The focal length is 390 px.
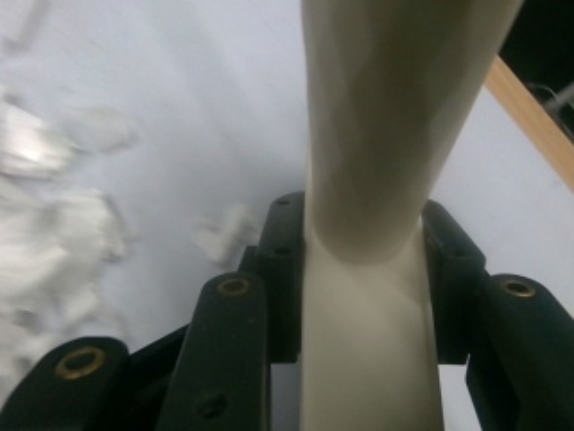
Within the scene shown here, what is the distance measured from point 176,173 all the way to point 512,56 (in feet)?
5.40

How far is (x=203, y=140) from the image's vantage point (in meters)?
0.18

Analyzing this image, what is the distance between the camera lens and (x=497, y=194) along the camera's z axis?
23.7 cm

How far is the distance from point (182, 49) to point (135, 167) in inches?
2.94

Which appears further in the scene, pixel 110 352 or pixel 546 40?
pixel 546 40

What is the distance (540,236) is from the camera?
0.23 m

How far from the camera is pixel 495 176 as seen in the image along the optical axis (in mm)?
245

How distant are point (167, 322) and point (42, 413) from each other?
0.09 meters

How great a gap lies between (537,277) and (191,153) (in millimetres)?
205

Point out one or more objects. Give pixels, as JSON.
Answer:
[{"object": "cream handle", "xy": [372, 180]}]

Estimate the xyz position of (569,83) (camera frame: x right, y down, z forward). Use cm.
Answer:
(98.6, -46.2, 126.7)

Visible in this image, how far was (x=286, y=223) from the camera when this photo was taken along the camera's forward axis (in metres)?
0.09

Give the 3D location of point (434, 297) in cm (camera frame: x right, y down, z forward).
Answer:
(3.1, 1.7, 8.0)

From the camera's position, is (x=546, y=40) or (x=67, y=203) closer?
(x=67, y=203)

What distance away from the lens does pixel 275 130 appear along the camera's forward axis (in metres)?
0.20

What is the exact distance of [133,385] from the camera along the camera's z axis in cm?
6.5

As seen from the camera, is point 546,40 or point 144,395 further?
point 546,40

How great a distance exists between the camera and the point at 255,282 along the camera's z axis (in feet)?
0.24
